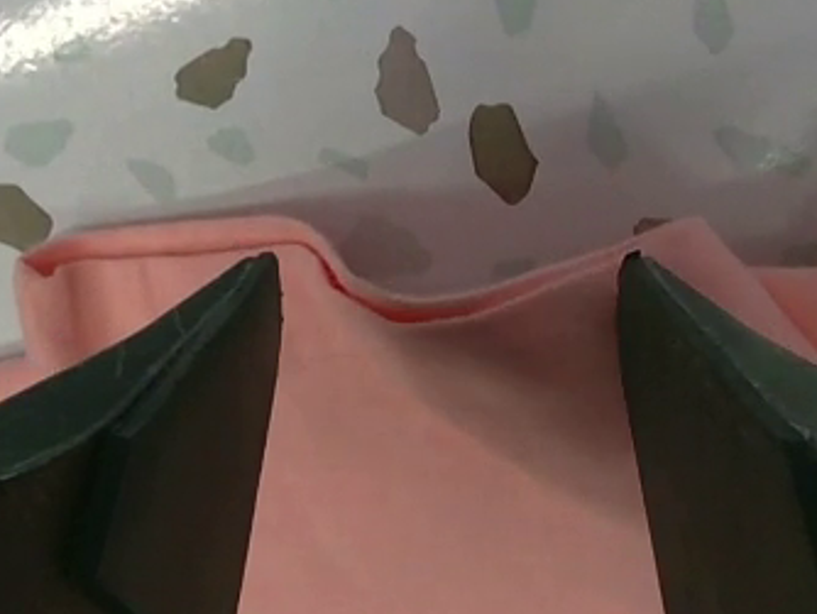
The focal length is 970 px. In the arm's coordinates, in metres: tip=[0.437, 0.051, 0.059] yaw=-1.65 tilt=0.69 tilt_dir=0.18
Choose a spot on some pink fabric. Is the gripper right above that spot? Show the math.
Pink fabric: at (448, 578)
Going straight down, the gripper lands at: (493, 209)
Offset right in the picture ≈ -0.005 m
Offset up in the picture ≈ -0.075 m
Picture right, in the arm's axes = (cos(yaw), sin(yaw)) = (cos(-1.65), sin(-1.65)) = (-0.079, -0.997)
Picture up, in the arm's axes = (-sin(yaw), cos(yaw)) = (0.997, -0.079)
Move = offset right × picture right + offset up × picture up = -0.005 × (-0.079, -0.997) + (-0.075) × (0.997, -0.079) = (-0.074, 0.011) m
Target = tip + move = (0.437, 0.051) + (-0.074, 0.011) = (0.363, 0.062) m
Distance to move = √((-0.074)² + 0.011²) = 0.075 m
Lined up (within 0.02 m)? 0.075 ≥ 0.02, so no
